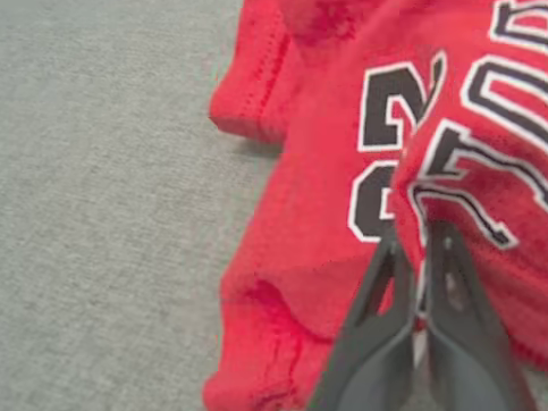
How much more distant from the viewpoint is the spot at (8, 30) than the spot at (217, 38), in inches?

2.3 inches

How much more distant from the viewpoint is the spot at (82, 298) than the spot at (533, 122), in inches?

3.5 inches

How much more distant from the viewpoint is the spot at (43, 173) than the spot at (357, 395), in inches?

5.8 inches

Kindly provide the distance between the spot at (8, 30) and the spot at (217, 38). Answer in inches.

4.8 inches

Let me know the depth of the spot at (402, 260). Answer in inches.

3.6 inches

